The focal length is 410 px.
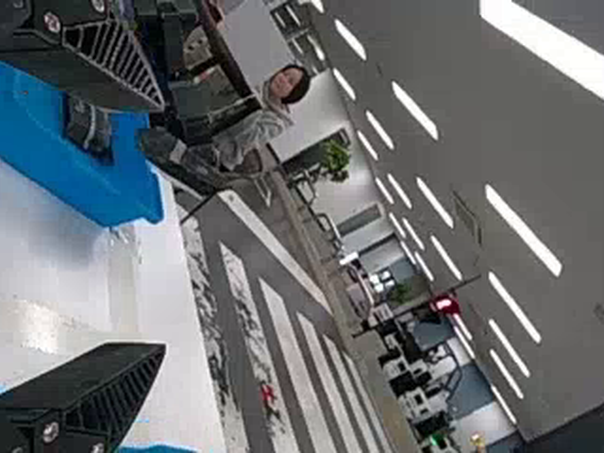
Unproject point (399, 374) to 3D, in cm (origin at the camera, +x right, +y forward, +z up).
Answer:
(216.3, 904.2, -329.6)

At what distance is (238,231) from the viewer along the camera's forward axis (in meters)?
4.329

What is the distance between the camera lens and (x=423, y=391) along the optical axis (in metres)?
9.406

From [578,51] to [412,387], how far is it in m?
8.181

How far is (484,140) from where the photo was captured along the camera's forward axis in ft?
13.900

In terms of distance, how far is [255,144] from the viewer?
2.335 metres

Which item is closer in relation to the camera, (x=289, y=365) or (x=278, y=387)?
(x=278, y=387)

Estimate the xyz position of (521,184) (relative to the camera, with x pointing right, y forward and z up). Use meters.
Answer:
(2.156, 3.937, 0.417)

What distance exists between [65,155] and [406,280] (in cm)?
988.5

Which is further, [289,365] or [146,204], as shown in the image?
[289,365]

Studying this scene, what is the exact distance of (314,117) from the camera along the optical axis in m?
9.488

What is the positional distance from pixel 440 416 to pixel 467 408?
2.107m

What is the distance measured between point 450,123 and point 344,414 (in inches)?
139.36

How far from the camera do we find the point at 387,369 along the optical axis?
29.568 ft

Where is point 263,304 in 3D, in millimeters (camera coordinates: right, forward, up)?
(-347, 3727, -709)

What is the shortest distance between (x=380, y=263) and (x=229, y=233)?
6538 millimetres

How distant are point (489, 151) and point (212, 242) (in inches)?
117.27

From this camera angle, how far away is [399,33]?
16.060ft

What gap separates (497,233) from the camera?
5.245 metres

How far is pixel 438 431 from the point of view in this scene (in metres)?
8.810

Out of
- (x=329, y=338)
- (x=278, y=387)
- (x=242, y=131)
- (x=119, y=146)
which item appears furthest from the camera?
(x=329, y=338)

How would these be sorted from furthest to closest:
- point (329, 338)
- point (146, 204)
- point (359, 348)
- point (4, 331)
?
point (359, 348), point (329, 338), point (146, 204), point (4, 331)
